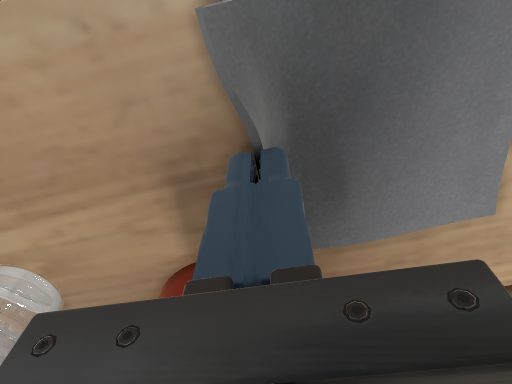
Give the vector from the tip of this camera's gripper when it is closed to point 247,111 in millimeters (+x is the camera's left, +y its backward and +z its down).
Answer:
(6, 15, -26)

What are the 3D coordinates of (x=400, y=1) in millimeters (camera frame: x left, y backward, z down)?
(-62, -142, -81)

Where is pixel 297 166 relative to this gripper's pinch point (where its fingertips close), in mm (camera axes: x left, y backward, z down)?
(-20, -32, -7)

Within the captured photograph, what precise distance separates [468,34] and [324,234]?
127 mm

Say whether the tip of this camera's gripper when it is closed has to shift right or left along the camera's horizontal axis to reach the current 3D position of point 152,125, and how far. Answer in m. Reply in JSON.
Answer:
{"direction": "left", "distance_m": 0.058}

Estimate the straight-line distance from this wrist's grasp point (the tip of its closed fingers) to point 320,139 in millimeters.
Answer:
45

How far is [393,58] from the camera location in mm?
154

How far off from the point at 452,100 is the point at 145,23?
152mm

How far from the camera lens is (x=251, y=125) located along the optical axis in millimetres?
140

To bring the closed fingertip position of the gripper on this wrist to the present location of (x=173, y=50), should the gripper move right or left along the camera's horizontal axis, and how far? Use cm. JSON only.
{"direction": "left", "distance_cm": 4.2}

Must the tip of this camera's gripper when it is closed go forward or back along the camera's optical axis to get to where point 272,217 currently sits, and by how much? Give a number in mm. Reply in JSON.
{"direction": "back", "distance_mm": 52}

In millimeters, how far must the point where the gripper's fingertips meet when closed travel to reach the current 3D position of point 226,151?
41

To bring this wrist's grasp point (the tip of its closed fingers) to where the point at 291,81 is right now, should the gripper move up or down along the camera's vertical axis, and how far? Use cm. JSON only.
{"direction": "up", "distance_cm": 4.6}

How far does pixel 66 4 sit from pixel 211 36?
0.07 m

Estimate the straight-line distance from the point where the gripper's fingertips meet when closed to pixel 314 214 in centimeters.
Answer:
6.4

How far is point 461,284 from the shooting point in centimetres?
5.9

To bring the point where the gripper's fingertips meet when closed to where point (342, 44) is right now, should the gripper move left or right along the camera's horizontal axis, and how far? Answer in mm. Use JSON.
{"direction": "right", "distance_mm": 37}

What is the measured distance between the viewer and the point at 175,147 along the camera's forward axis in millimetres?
184

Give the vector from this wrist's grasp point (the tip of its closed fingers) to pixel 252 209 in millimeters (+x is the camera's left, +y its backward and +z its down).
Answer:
(4, 44, 13)

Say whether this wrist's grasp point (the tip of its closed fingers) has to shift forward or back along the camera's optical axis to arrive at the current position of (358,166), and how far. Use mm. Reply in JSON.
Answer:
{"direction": "forward", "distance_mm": 32}
